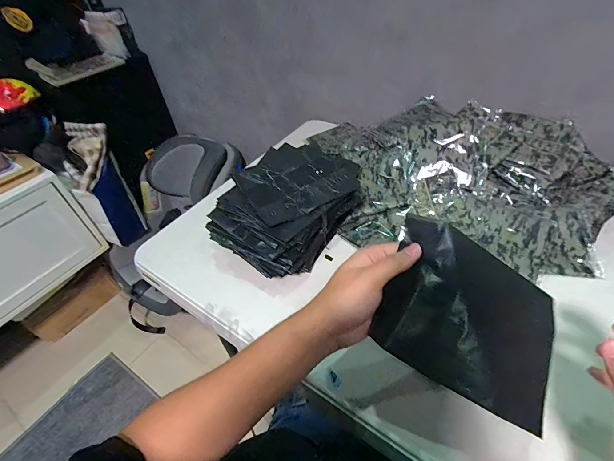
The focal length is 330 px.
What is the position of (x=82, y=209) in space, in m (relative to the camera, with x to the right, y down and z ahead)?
(-0.781, -0.074, 1.139)

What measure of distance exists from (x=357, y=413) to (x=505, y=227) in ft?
1.18

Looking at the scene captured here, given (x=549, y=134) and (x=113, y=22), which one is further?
(x=113, y=22)

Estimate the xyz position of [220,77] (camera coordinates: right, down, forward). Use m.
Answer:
(-0.296, -0.525, 1.122)

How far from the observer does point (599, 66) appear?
0.55 meters

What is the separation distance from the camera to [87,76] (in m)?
1.05

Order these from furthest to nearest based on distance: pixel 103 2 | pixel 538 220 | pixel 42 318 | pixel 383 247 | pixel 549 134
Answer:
pixel 42 318
pixel 103 2
pixel 549 134
pixel 538 220
pixel 383 247

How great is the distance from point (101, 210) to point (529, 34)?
131.0cm

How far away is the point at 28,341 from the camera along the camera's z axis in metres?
1.31

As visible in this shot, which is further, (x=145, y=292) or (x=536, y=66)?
(x=145, y=292)

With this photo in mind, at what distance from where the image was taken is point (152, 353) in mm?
1304

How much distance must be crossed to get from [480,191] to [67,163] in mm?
1220

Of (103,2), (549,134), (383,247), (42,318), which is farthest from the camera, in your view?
(42,318)

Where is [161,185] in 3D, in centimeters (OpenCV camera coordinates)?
(-59.4, -18.4, 133.2)

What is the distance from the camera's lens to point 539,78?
0.60 meters

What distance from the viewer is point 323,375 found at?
0.41m

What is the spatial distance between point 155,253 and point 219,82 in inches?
29.48

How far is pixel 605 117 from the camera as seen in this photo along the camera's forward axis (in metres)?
0.58

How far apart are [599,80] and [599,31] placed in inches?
3.03

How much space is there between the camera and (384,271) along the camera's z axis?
1.014 feet

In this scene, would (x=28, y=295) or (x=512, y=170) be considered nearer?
(x=512, y=170)

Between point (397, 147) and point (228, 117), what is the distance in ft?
2.40

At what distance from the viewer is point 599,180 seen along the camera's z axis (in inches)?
22.34
